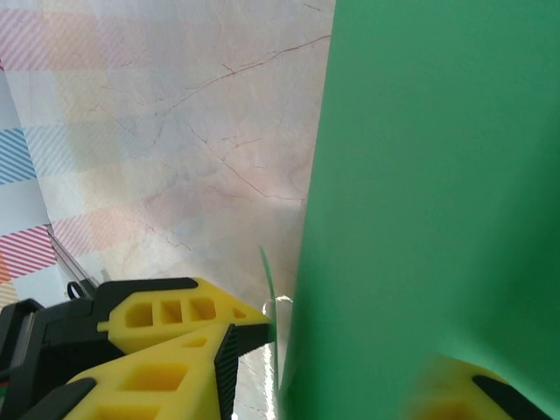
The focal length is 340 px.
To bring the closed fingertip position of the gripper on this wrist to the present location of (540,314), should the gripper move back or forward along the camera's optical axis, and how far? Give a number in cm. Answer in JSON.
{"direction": "back", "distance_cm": 1.7}

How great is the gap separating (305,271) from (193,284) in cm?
4.8

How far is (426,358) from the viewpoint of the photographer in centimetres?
6.8

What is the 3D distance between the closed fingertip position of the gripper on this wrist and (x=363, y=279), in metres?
0.035

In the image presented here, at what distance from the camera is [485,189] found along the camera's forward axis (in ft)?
0.250

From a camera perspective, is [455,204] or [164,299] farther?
[164,299]

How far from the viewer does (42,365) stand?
0.381 feet

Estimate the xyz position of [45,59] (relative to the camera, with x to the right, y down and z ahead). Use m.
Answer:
(-0.217, -0.144, 0.321)

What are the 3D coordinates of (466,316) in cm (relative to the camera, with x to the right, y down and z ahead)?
(4.8, 2.6, 8.5)

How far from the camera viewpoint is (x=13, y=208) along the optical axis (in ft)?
1.917

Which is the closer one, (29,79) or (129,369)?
(129,369)

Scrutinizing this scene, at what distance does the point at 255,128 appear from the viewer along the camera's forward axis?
0.450ft

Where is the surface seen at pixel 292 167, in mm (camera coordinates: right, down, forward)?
(6, -16, 128)

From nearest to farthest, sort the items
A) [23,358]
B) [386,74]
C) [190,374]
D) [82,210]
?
[190,374] < [386,74] < [23,358] < [82,210]

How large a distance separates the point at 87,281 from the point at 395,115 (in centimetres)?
51.0

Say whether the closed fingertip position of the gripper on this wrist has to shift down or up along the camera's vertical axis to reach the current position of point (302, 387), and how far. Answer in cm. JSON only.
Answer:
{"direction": "down", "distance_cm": 4.6}

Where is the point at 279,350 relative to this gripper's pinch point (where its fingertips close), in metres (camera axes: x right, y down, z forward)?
(0.000, 0.034, 0.077)

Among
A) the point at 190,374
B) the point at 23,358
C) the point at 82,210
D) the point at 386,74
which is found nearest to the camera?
the point at 190,374

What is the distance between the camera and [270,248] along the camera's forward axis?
0.500ft

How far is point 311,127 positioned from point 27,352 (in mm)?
124

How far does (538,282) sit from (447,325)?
0.024 m

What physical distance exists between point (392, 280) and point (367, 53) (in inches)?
2.55

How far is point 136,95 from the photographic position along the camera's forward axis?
0.206m

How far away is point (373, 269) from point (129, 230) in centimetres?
23.6

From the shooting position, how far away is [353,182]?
4.20 inches

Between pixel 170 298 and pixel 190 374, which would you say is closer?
pixel 190 374

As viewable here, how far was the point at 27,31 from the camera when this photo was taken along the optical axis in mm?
341
